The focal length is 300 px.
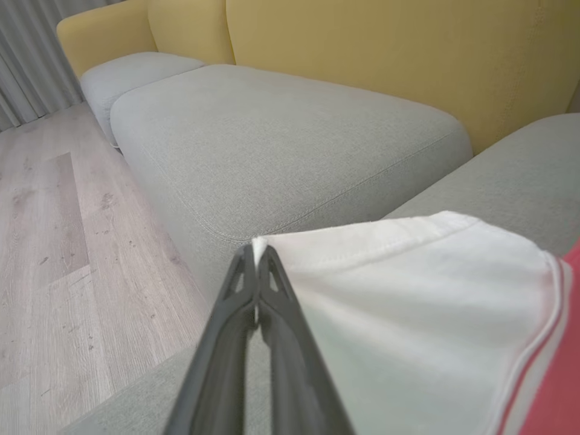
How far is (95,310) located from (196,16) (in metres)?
1.41

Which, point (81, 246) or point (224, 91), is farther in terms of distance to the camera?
point (81, 246)

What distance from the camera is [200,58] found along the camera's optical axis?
1546mm

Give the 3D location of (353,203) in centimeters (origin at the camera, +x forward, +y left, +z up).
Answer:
(46.4, -9.4, 2.1)

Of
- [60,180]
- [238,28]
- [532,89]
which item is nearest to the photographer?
[532,89]

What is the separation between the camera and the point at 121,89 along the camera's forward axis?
1197 mm

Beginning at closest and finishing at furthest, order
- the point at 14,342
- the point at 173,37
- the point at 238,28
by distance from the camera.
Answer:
the point at 14,342
the point at 238,28
the point at 173,37

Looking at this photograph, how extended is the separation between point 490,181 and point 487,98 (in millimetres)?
313

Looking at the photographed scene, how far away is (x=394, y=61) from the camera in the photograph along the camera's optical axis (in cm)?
71.4

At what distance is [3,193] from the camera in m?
1.36

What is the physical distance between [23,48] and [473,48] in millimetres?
3302

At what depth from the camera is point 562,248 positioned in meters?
0.28

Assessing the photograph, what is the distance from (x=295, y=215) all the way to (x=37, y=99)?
3.29 m

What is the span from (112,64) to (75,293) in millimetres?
1596

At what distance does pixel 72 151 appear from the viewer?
167.0 centimetres

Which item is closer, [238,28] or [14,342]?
[14,342]

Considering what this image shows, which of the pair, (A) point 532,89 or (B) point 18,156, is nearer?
(A) point 532,89

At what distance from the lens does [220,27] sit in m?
1.28

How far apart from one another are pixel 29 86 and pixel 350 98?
3137 millimetres

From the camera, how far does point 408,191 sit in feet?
1.70

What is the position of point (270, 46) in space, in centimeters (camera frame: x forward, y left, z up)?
(105.9, 6.9, 60.5)

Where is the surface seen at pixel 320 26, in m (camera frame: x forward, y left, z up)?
(0.845, -0.083, 0.532)

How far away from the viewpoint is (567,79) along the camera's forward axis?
0.63 m
